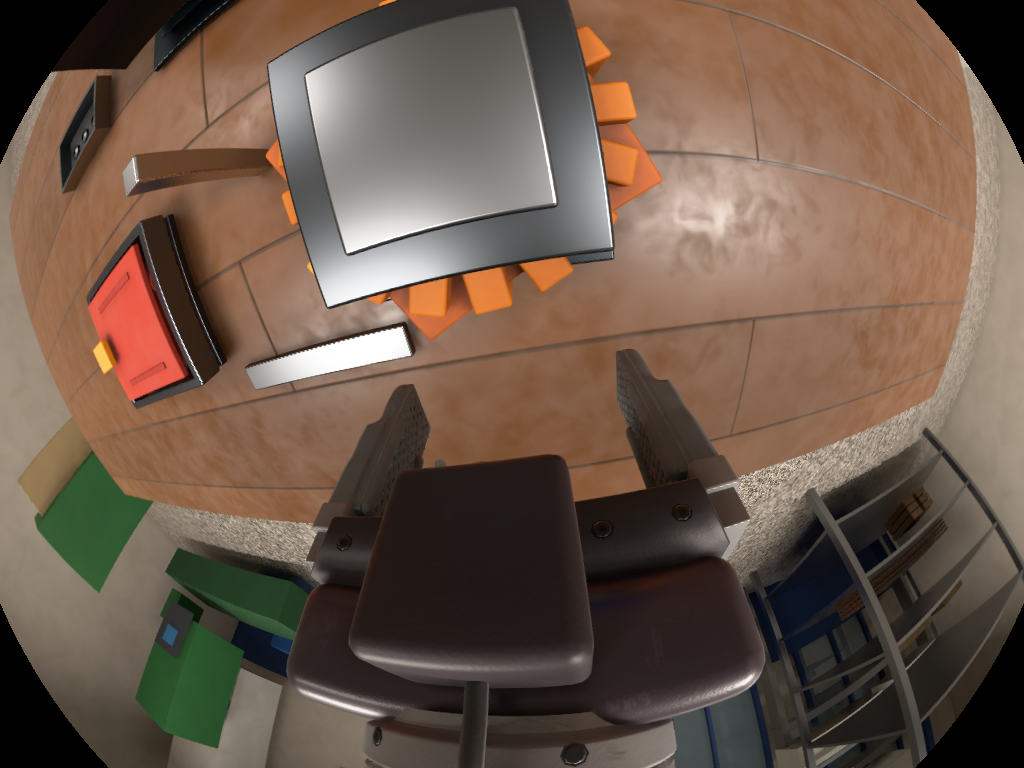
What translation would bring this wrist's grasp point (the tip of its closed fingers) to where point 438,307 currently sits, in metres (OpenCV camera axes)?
(-0.035, -0.038, -0.013)

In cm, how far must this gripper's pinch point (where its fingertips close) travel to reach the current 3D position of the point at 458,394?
13.9

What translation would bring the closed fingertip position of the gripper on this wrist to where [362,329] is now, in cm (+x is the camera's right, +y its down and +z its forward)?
(-12.5, -4.8, 9.6)

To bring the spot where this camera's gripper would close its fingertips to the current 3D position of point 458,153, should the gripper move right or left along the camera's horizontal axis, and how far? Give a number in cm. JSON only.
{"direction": "left", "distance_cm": 1.9}

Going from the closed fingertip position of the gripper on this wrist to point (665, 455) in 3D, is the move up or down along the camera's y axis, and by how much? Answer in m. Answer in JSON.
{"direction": "down", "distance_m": 0.017}

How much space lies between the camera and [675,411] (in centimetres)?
10.3

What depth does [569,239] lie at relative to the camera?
4.03 inches

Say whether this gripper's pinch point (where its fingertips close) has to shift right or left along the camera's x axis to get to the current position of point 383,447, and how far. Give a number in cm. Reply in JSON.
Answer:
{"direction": "left", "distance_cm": 5.0}

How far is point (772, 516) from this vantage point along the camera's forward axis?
190.7cm

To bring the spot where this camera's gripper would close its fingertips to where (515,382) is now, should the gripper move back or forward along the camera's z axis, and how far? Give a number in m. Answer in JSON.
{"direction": "forward", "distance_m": 0.123}

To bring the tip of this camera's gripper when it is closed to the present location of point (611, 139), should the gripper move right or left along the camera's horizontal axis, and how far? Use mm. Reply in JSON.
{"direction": "right", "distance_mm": 41}

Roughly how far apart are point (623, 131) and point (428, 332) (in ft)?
0.44

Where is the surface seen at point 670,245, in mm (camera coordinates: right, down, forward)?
(118, -103, 217)

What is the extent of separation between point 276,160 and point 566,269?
156 millimetres

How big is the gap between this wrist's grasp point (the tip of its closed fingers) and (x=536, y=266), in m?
0.06

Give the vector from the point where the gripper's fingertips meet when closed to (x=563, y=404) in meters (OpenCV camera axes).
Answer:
(0.043, 0.014, 0.135)

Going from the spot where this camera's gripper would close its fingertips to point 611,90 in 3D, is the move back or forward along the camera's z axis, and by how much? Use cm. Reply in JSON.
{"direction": "back", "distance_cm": 6.5}

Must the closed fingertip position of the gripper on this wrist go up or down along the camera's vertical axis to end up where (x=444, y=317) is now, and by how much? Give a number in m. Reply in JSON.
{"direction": "up", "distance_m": 0.036}

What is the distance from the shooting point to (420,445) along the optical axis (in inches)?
5.98
